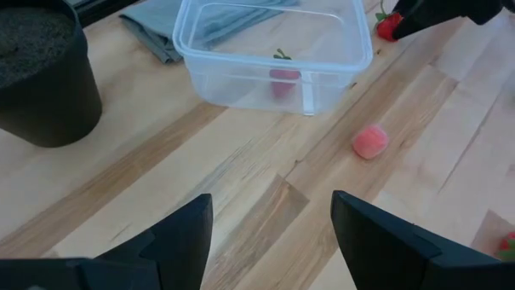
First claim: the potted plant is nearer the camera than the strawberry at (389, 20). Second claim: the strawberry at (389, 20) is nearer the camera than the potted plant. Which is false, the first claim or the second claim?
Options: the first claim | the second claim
the second claim
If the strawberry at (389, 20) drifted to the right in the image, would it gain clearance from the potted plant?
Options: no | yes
yes
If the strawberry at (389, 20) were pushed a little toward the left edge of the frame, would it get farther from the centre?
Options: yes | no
no
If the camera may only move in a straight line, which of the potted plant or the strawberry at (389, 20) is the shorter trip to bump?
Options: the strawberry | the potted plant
the potted plant
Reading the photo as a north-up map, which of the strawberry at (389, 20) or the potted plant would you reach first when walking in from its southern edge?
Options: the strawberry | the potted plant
the potted plant
